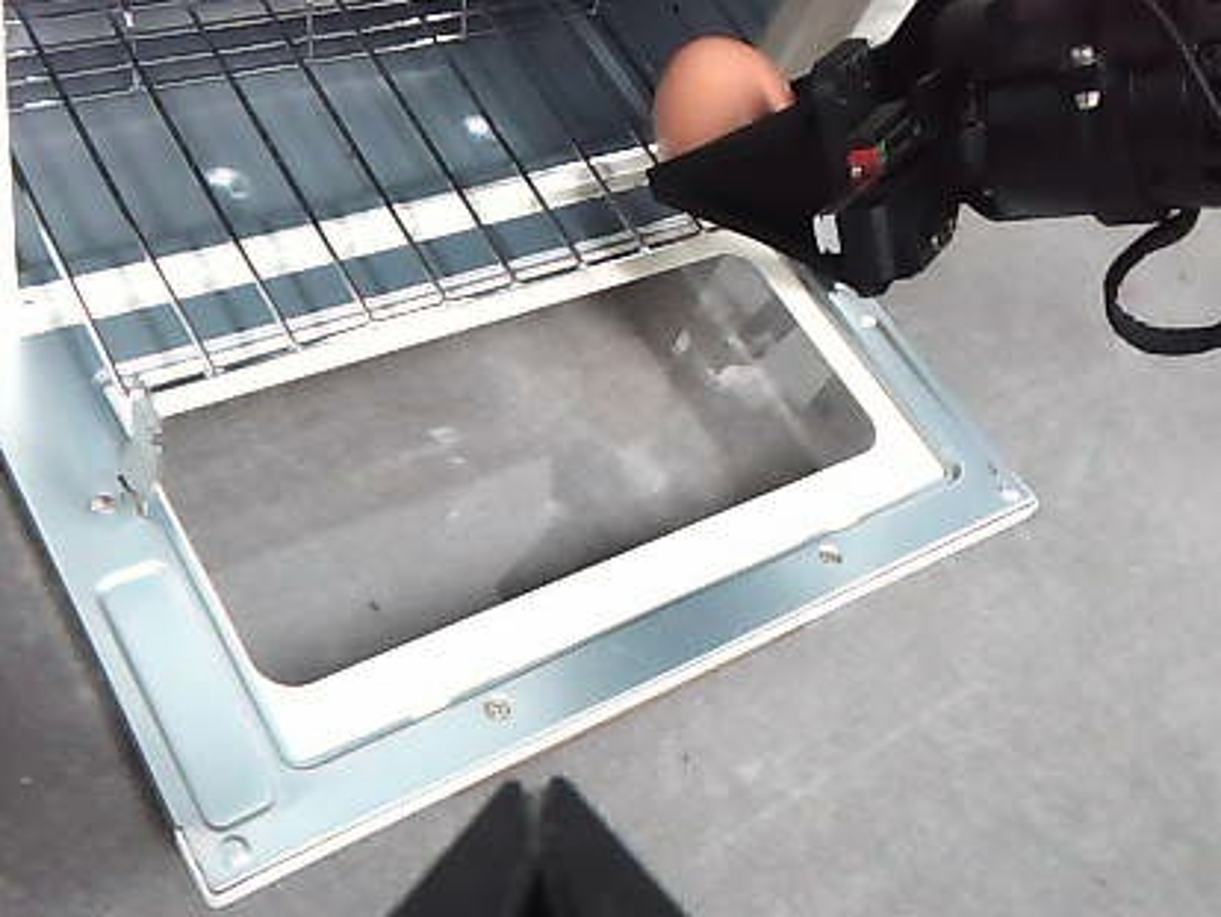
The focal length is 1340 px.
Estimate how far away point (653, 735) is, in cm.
40.7
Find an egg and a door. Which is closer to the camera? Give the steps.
Egg: at (721, 89), depth ~ 42.2 cm
Door: at (547, 673), depth ~ 37.0 cm
Comparison: 37.0 < 42.2
Answer: door
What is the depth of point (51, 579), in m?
0.38
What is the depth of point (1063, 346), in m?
0.56
